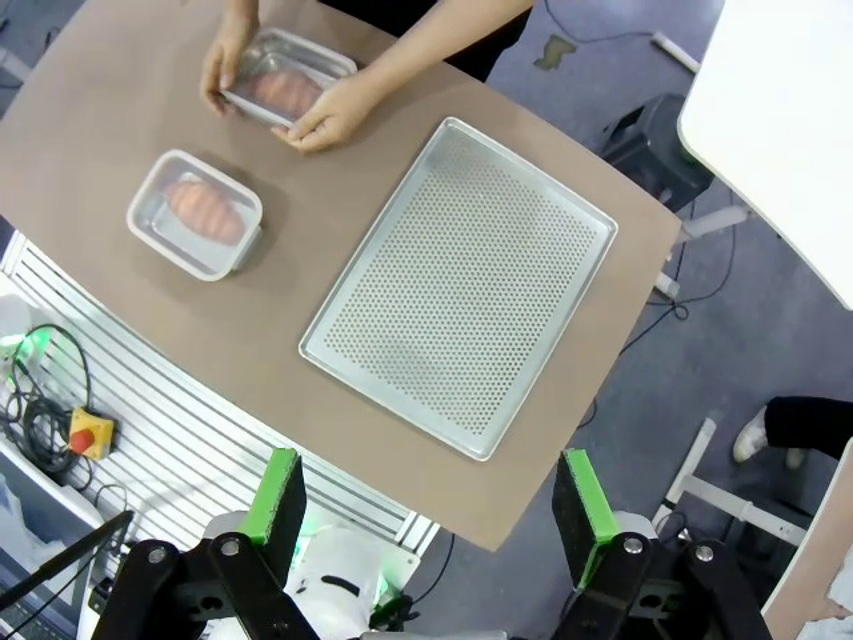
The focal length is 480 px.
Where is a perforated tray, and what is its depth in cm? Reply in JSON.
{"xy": [448, 310], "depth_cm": 66.5}
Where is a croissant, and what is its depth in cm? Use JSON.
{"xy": [200, 206], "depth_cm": 60.4}
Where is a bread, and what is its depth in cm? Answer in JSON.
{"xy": [288, 92], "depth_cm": 61.1}
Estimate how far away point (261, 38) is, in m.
0.603
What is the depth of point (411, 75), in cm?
56.7
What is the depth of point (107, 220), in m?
0.631
